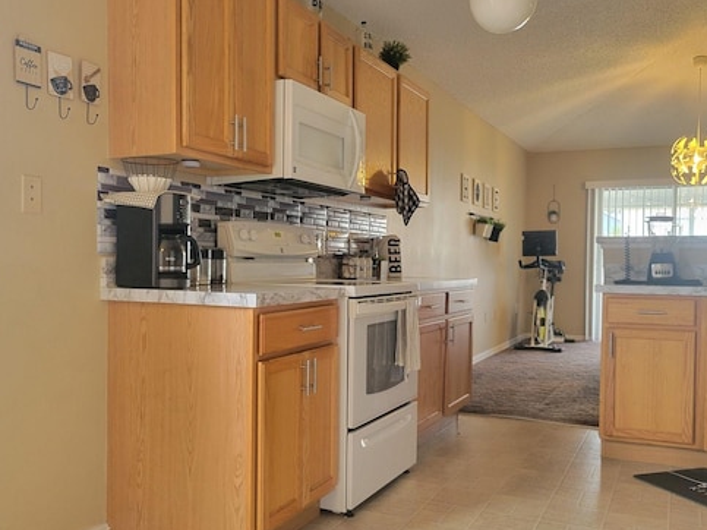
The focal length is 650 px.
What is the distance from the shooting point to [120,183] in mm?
2379

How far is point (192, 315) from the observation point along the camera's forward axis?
2138mm

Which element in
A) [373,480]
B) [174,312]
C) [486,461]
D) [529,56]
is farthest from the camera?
[529,56]

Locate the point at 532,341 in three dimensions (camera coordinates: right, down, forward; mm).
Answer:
(2113, 911, 7729)

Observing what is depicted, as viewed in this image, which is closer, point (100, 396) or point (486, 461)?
point (100, 396)

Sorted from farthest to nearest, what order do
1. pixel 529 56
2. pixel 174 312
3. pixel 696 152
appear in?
pixel 696 152
pixel 529 56
pixel 174 312

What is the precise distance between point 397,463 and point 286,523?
742 mm

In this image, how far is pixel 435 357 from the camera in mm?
3553

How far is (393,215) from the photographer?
461 centimetres

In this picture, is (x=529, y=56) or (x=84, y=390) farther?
(x=529, y=56)

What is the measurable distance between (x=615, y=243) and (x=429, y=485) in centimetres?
179

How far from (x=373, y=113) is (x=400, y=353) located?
1395 millimetres

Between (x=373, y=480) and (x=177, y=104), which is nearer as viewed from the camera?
(x=177, y=104)

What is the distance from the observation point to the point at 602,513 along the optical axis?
2.64 meters

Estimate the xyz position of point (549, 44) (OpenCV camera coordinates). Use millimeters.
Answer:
(1427, -1602, 4796)

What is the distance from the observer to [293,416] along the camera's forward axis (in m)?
2.26

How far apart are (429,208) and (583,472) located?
2639 mm

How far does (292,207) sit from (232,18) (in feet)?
4.02

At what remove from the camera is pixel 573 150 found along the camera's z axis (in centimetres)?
842

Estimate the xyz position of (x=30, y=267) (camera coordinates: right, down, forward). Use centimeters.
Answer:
(-100, 1, 202)

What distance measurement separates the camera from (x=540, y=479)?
304 centimetres

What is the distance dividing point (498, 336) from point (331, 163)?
481cm

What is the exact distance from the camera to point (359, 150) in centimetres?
322
